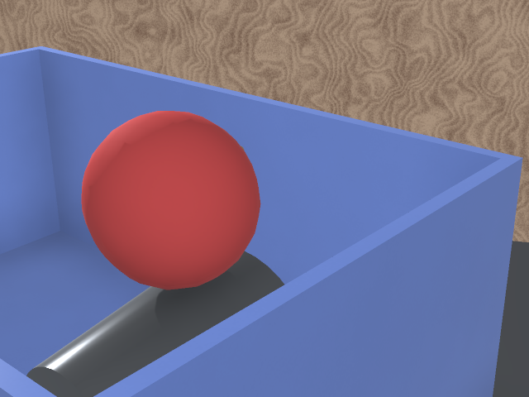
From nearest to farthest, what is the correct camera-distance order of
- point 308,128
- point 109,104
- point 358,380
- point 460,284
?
point 358,380 → point 460,284 → point 308,128 → point 109,104

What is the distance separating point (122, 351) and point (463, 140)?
582 millimetres

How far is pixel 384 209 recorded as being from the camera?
33.1 cm

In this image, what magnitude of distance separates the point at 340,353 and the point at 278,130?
0.506 feet

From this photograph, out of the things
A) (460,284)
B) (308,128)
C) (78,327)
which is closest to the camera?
(460,284)

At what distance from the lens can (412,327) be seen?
0.255 m

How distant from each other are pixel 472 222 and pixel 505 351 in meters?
0.142

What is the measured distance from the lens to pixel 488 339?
0.310 m

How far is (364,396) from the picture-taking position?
24.2 cm

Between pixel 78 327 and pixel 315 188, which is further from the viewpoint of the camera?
pixel 78 327

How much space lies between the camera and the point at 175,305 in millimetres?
289

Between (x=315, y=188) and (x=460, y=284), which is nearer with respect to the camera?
(x=460, y=284)

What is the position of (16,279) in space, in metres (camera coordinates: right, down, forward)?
(-0.140, 0.046, 0.451)

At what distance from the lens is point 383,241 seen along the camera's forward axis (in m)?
0.227

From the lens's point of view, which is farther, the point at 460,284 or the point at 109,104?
the point at 109,104

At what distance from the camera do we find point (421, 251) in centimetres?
24.6

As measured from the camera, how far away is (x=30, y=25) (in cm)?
84.8

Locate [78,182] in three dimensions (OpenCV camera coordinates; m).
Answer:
(-0.112, -0.010, 0.478)

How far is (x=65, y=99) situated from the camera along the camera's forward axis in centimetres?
46.1

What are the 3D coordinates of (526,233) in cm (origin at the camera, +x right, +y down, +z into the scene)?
(26.5, 3.6, 80.7)

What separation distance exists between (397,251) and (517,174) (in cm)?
8.0

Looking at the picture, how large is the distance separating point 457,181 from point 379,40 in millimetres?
488

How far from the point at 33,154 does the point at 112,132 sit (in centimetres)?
21.6
